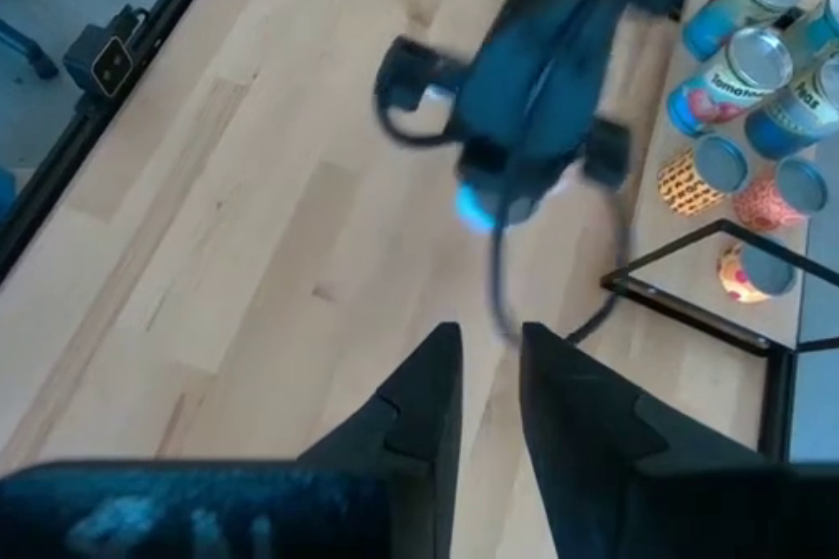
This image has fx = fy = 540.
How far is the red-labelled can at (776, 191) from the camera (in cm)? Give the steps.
Real span ≈ 6.2 cm
Edge pixels: (766, 170), (794, 225)
Span in the image = √((794 − 766)² + (225 − 170)²) = 62 px
Distance from the camera = focal length × real span ÷ span in the image = 540 × 6.2 ÷ 62 = 54.0 cm
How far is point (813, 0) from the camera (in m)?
0.777
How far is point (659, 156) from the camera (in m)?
0.578
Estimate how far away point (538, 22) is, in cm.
22.0
